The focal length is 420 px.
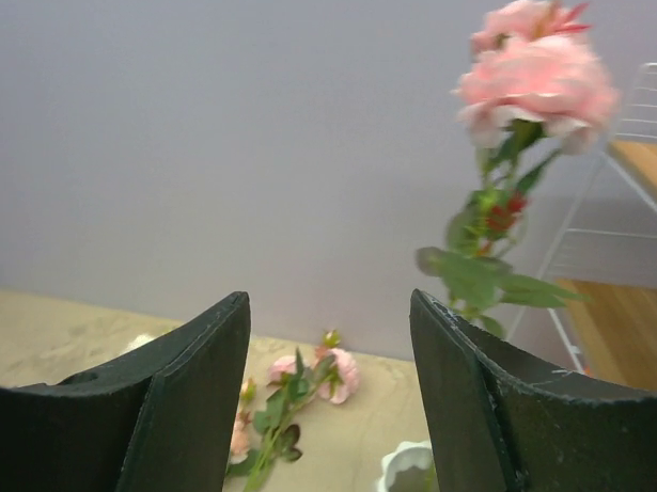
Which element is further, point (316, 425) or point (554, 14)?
point (316, 425)

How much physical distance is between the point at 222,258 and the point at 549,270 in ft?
1.462

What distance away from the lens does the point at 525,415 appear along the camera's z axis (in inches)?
2.37

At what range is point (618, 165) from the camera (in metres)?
0.357

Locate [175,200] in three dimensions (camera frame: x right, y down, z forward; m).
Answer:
(-0.213, -0.064, 0.588)

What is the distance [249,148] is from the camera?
520mm

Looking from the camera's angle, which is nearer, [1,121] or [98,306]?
[1,121]

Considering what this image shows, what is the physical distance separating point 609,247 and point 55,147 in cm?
72.0

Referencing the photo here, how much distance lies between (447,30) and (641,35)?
16.3cm

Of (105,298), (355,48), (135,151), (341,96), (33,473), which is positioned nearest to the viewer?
(33,473)

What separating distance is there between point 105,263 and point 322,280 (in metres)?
0.365

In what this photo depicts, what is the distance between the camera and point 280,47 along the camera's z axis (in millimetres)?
445

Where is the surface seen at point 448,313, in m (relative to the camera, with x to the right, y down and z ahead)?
(0.033, 0.019, 0.117)

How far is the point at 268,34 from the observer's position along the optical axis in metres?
0.441

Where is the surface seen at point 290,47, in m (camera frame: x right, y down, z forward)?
(-0.041, -0.210, 0.443)

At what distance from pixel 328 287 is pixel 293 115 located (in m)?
0.256

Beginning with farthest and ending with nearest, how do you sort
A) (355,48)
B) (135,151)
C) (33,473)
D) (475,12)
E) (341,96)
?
(135,151) → (341,96) → (355,48) → (475,12) → (33,473)

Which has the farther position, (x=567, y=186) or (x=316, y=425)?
(x=316, y=425)

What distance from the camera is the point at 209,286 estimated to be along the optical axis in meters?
0.671

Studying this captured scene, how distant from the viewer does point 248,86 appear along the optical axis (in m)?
0.477

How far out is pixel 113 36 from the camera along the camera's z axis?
18.76 inches

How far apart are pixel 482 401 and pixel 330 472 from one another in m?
0.531

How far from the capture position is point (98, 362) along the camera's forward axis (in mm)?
659
